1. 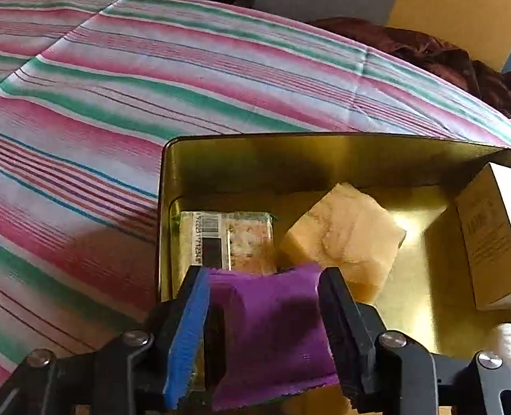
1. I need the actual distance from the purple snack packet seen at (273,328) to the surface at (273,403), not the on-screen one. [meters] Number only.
0.059
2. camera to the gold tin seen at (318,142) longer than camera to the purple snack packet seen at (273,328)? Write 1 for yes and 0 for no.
1
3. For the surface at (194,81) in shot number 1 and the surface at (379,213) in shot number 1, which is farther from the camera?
surface at (194,81) in shot number 1
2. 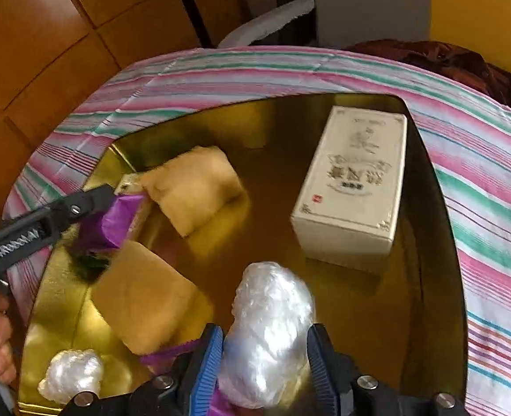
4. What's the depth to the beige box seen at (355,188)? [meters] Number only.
0.134
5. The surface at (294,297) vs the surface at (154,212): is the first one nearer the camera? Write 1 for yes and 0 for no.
1
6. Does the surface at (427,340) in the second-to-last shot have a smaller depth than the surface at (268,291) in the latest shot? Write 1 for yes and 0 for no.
0
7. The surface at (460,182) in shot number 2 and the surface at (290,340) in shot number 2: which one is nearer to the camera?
surface at (290,340) in shot number 2
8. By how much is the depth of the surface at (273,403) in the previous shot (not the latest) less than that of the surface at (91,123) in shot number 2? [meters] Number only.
0.321
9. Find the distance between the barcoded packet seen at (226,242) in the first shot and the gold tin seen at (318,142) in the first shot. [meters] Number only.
0.079
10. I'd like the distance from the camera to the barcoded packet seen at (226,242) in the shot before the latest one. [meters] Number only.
0.171
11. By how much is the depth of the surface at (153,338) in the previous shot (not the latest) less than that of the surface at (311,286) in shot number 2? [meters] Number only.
0.084
